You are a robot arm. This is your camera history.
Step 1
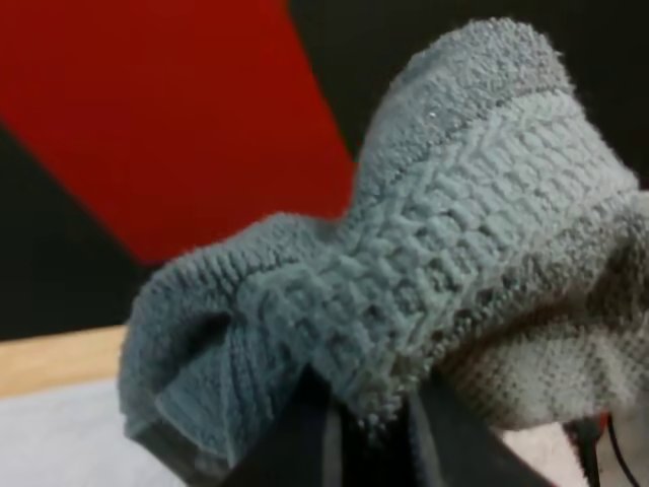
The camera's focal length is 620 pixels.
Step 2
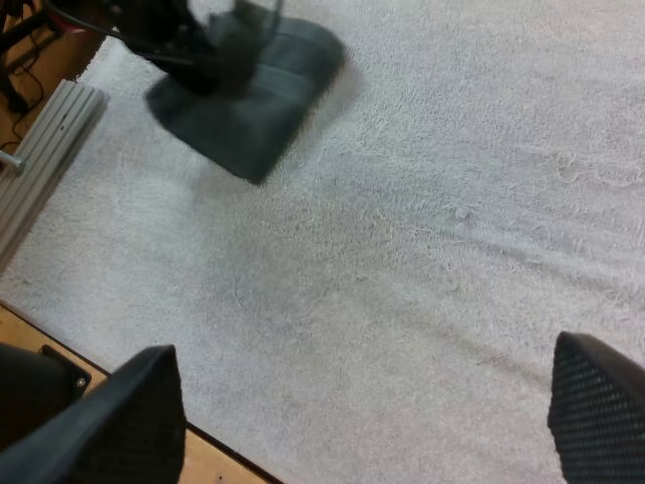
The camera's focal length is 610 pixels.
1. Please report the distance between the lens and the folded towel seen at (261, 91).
approximately 23.9 inches
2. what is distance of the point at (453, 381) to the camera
approximately 16.4 inches
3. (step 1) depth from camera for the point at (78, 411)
approximately 12.5 inches
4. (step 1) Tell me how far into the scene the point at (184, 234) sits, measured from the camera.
approximately 23.3 inches
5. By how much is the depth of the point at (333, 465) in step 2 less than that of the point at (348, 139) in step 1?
4.0 inches
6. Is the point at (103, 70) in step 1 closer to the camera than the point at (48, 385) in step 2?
yes
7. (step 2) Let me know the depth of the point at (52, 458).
approximately 2.8 inches
